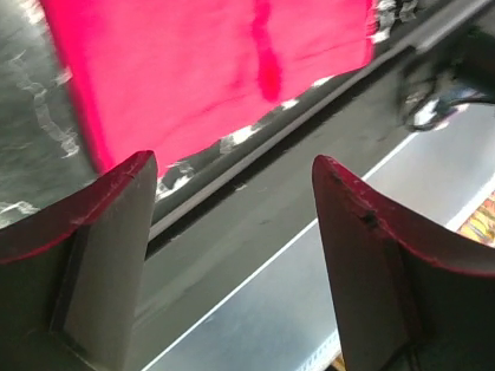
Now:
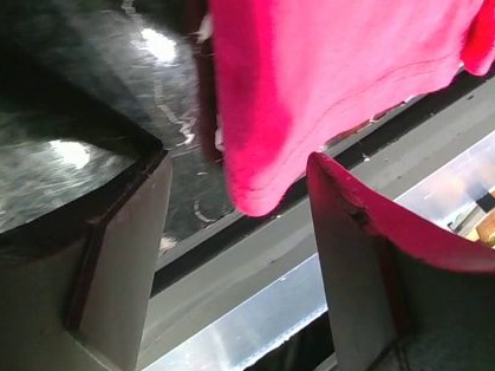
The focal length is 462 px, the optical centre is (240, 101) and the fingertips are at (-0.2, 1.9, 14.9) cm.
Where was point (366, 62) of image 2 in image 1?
[187, 99]
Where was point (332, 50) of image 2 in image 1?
[152, 89]
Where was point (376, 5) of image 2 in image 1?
[174, 60]
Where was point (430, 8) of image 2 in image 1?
[221, 62]
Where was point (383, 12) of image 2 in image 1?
[182, 65]
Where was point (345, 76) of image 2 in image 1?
[173, 108]
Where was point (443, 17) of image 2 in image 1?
[236, 66]
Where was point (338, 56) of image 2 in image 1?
[159, 94]
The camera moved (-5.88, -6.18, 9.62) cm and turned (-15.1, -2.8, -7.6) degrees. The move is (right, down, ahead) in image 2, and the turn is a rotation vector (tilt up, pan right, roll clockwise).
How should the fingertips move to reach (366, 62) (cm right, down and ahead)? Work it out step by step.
Match in image 1: (187, 99)
Lens distortion: small
Without the rotation = (187, 99) rotated by (15.1, 2.8, 7.6) degrees = (217, -31)
Parallax in x = 217 - 366 = -149 px
Pixels from centre = 217 - 240 = -23 px
Depth = (focal length * move right - pixels from centre * move ahead) / parallax = (462 * (-5.88) - (-23) * 9.62) / (-149) = (-2716.56 - (-221.26)) / (-149) = -2495.3 / (-149) = 16.7 cm
Right of the camera = (x - centre x) * depth / focal length = (366 - 240) * 16.7 / 462 = 4.6 cm
Down from the camera = (y - centre y) * depth / focal length = (62 - 101) * 16.7 / 462 = -1.4 cm
Offset = (right, down, depth) - fingertips = (4.6, -1.4, 16.7) - (-0.2, 1.9, 14.9) = (4.8, -3.3, 1.8) cm
Between the fingers? no
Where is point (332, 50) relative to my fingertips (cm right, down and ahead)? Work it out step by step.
Match in image 1: (152, 89)
Lens distortion: small
Without the rotation = (152, 89) rotated by (15.1, 2.8, 7.6) degrees = (183, -46)
Parallax in x = 183 - 332 = -149 px
Pixels from centre = 183 - 240 = -57 px
Depth = (focal length * move right - pixels from centre * move ahead) / parallax = (462 * (-5.88) - (-57) * 9.62) / (-149) = (-2716.56 - (-548.34)) / (-149) = -2168.22 / (-149) = 14.6 cm
Right of the camera = (x - centre x) * depth / focal length = (332 - 240) * 14.6 / 462 = 2.9 cm
Down from the camera = (y - centre y) * depth / focal length = (50 - 101) * 14.6 / 462 = -1.6 cm
Offset = (right, down, depth) - fingertips = (2.9, -1.6, 14.6) - (-0.2, 1.9, 14.9) = (3.1, -3.5, -0.3) cm
Between the fingers? no
